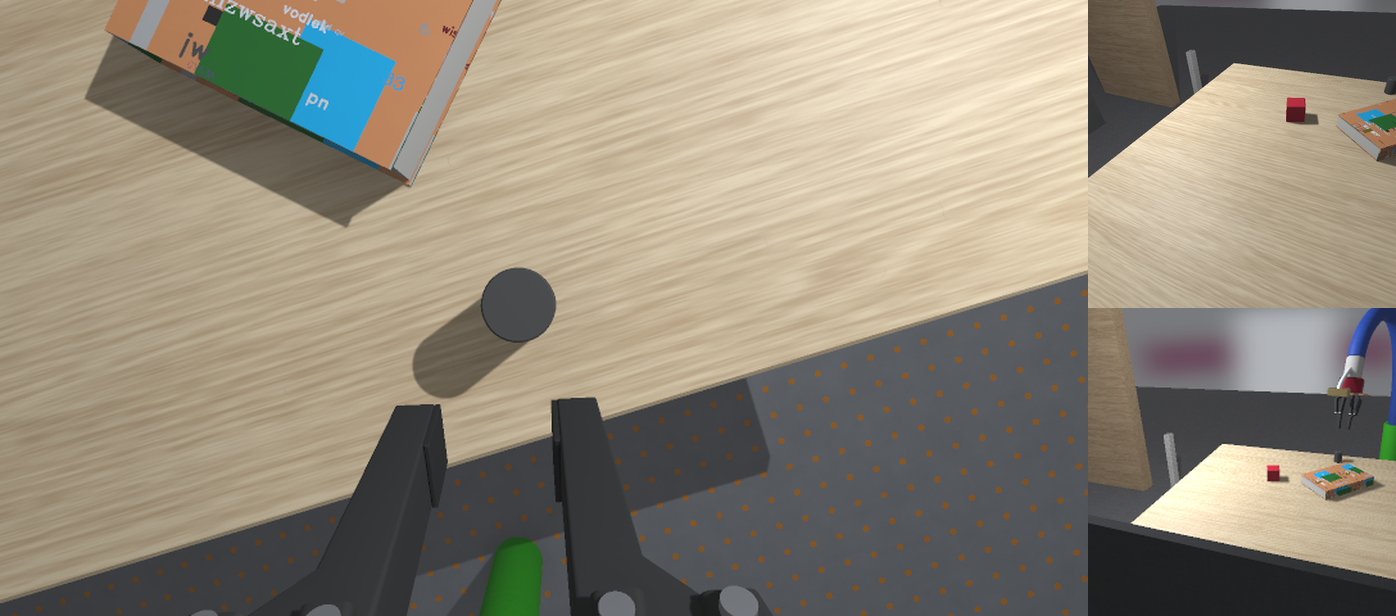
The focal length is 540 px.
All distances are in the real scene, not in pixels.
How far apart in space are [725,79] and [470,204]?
0.121 m

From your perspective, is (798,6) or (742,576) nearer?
(798,6)

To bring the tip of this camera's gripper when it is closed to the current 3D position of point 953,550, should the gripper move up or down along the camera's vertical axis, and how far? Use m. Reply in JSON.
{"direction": "down", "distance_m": 0.408}

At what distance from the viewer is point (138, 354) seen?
0.783 ft

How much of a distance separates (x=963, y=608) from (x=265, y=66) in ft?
4.318

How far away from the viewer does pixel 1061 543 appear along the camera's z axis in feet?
3.177

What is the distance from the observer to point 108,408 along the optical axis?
23.9 centimetres

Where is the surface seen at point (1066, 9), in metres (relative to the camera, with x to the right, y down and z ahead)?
(0.218, -0.125, 0.226)

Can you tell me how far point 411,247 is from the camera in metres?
0.235

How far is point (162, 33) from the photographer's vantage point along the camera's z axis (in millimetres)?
207

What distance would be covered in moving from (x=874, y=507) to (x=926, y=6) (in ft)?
3.259

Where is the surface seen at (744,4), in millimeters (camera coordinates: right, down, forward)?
(85, -129, 230)

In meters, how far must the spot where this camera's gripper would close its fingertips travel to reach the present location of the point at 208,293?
0.184

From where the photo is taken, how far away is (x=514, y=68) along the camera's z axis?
233 mm

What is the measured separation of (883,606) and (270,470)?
3.747ft

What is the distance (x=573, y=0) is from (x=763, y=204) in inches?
4.67

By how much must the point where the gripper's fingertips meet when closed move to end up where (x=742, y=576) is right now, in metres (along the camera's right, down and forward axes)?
(0.370, 0.462, 0.866)

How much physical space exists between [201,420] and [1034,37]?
39.2cm

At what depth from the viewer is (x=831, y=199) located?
0.230 meters

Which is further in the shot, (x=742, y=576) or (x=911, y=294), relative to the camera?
(x=742, y=576)

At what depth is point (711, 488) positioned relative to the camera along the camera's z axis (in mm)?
985

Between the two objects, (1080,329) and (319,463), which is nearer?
(319,463)

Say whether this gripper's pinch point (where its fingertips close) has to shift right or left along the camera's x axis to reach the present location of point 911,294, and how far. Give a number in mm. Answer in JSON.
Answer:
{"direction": "right", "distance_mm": 166}

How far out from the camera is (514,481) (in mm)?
994

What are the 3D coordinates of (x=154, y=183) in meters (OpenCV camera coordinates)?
(-0.171, -0.055, 0.238)
